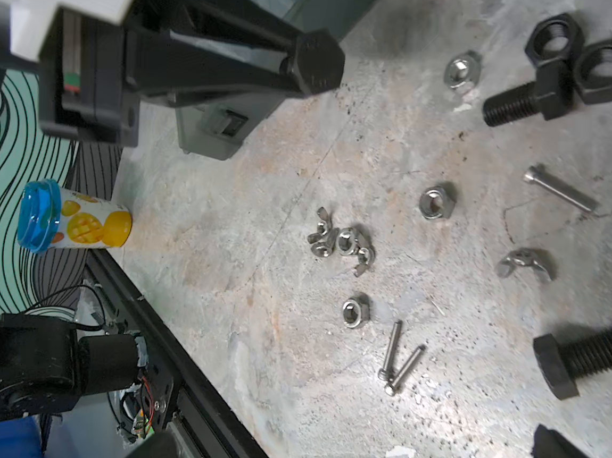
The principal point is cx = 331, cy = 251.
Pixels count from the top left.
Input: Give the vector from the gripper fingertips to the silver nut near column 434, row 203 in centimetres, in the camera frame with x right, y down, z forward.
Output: (5.6, -7.7, 13.0)
